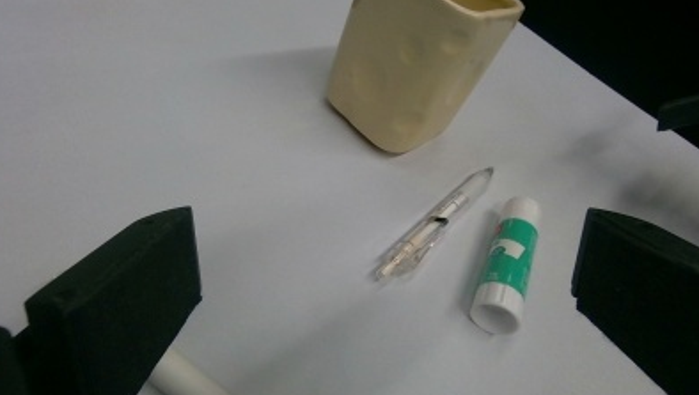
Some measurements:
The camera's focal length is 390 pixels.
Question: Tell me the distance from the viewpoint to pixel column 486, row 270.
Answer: 21.9 centimeters

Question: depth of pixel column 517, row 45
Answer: 51.4 centimeters

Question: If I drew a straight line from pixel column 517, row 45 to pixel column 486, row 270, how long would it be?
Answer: 41.2 centimeters

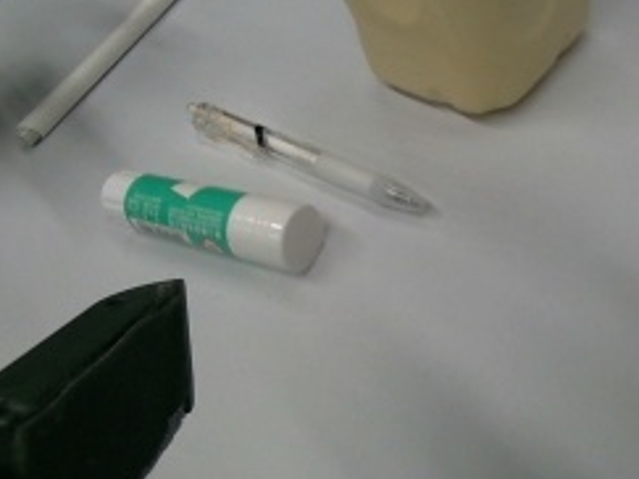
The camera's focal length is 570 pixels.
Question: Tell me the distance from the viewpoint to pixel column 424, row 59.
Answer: 22.4 centimeters

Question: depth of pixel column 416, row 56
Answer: 22.5 centimeters

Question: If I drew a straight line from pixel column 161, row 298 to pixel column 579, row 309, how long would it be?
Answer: 13.7 centimeters

